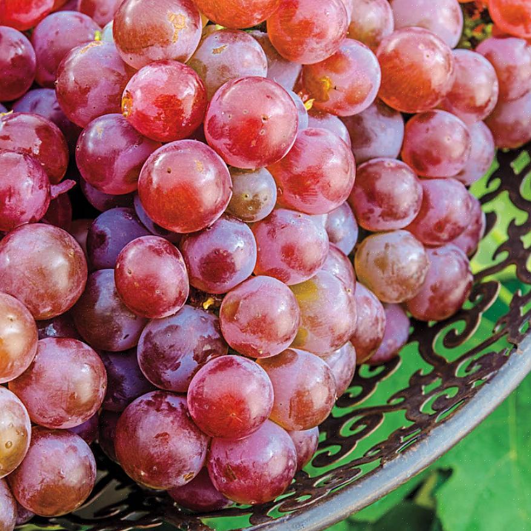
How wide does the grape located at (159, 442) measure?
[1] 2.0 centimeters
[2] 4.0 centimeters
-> [1]
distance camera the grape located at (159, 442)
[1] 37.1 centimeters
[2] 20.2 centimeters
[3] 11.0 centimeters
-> [2]
